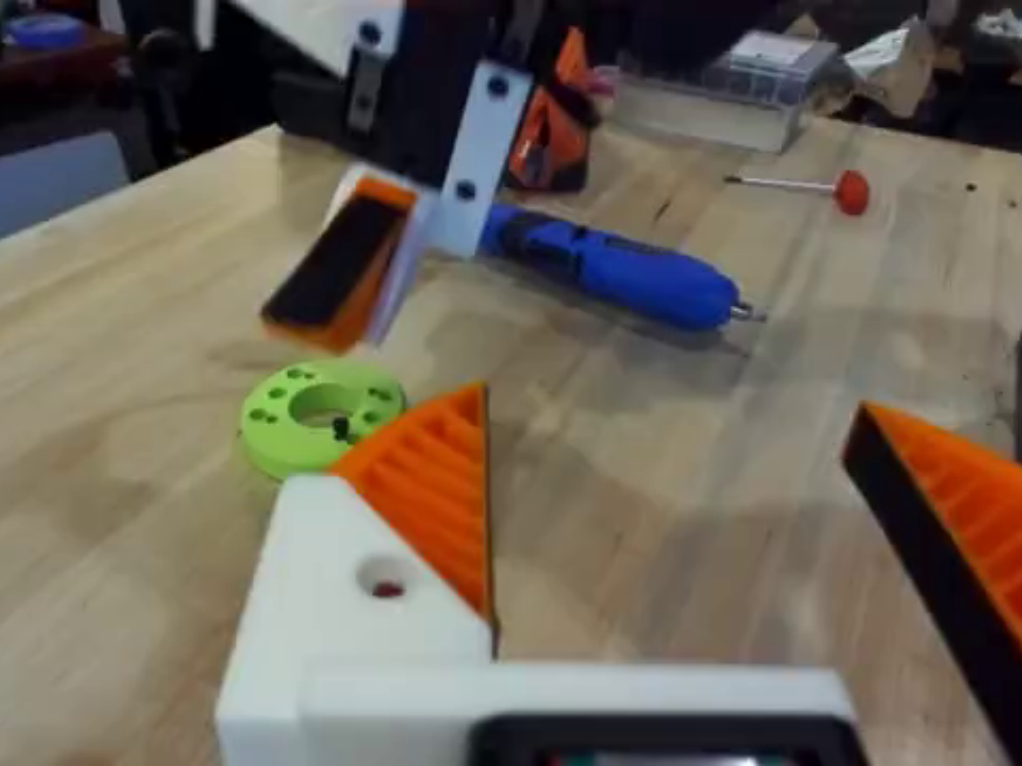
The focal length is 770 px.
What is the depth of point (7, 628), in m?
0.329
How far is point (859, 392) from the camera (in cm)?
47.8
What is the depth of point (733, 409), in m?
0.461
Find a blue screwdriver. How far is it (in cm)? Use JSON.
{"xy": [646, 277], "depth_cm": 51.2}
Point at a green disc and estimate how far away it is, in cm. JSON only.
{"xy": [324, 403], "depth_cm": 43.9}
